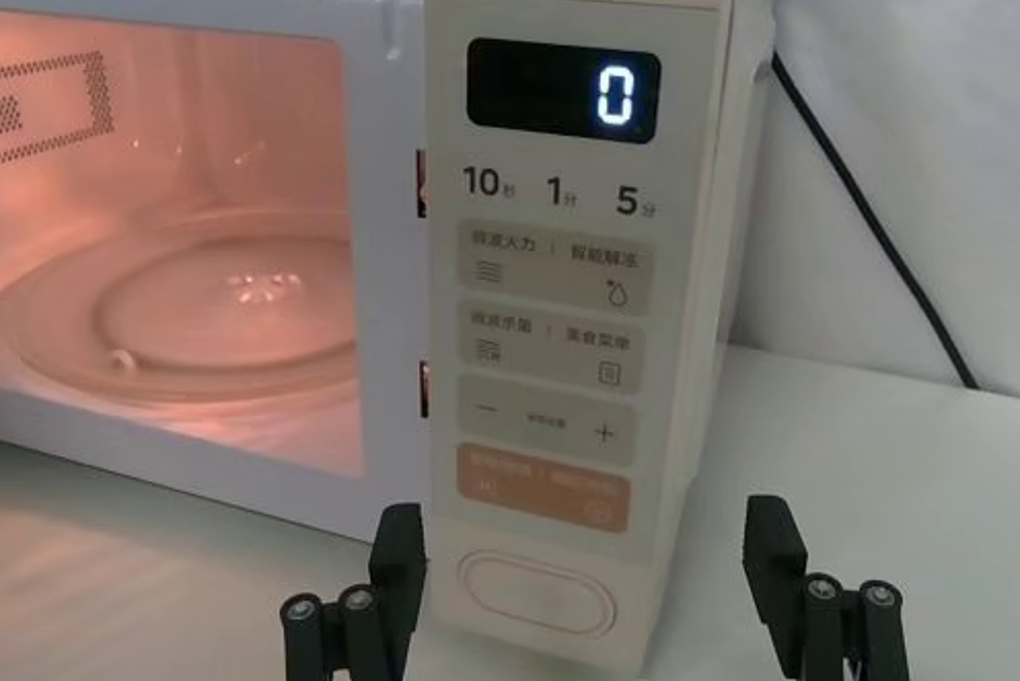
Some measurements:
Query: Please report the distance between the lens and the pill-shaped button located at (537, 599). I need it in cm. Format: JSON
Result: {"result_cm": 28}
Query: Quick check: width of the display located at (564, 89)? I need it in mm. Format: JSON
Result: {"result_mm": 23}
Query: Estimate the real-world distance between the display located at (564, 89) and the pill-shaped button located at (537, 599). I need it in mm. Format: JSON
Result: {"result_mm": 179}
